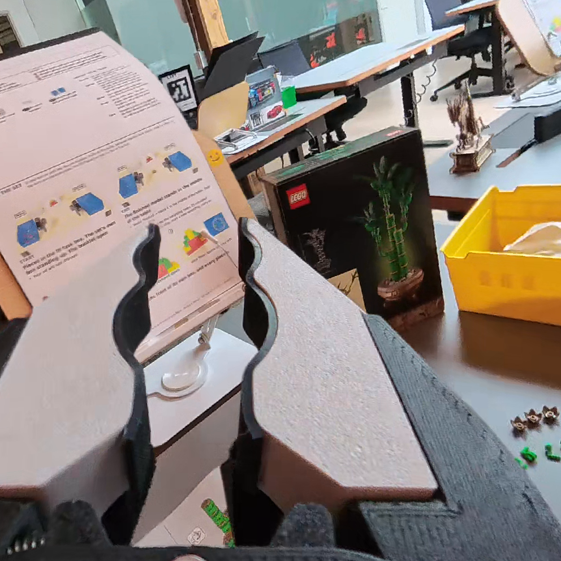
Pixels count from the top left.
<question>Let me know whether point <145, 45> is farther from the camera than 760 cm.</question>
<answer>no</answer>
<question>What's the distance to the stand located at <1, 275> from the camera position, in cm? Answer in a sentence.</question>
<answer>Seen from the camera, the stand located at <1, 275> lies at a depth of 45.2 cm.</answer>
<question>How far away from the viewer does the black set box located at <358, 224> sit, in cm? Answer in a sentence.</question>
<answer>Measured from the camera, the black set box located at <358, 224> is 59.4 cm away.</answer>
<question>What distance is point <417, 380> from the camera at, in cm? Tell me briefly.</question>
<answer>Point <417, 380> has a depth from the camera of 8.6 cm.</answer>
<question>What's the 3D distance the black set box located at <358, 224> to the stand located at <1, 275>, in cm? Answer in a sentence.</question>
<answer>The stand located at <1, 275> lies at a distance from the black set box located at <358, 224> of about 42.6 cm.</answer>
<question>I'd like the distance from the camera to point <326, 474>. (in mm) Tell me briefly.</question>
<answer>Point <326, 474> lies at roughly 68 mm from the camera.</answer>
